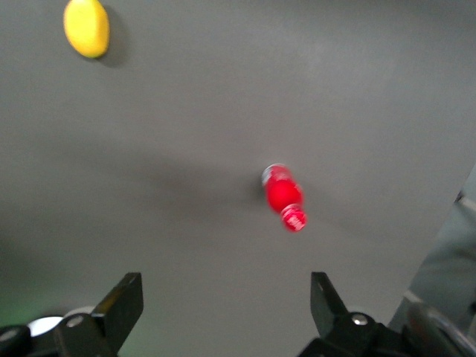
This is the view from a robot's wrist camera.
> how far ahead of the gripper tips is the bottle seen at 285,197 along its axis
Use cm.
22.5cm
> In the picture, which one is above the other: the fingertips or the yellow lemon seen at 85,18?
The yellow lemon seen at 85,18
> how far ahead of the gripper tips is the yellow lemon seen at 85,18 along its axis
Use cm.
27.0cm
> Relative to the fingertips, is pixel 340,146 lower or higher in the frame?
Higher
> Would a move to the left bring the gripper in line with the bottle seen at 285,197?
No
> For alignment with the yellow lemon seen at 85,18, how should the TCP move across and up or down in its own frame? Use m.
Left: 0.208m; up: 0.242m
